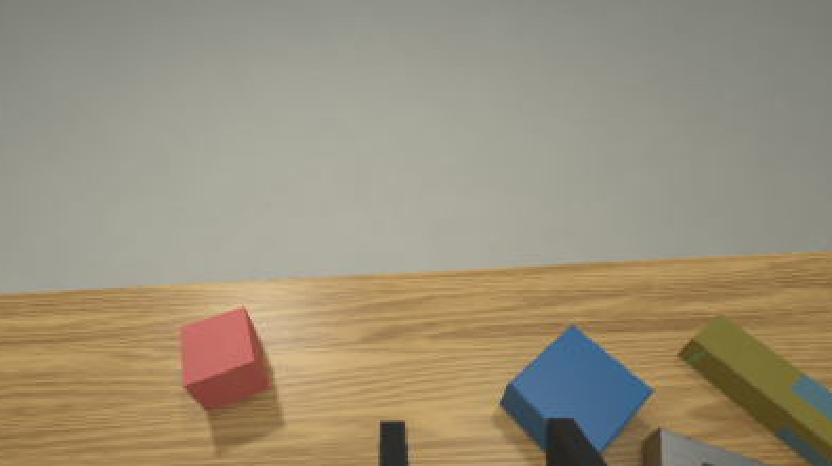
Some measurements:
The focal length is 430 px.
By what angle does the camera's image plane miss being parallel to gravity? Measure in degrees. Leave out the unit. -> 48
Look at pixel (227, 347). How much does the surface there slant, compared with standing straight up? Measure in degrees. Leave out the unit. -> 90
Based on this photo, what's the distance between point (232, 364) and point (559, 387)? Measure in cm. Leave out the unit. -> 16.5
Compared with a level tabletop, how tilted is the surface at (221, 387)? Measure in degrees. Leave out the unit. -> 90
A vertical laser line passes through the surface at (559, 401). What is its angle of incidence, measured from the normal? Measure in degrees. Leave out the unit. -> 0
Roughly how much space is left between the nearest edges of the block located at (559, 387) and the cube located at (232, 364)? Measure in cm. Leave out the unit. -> 12.9
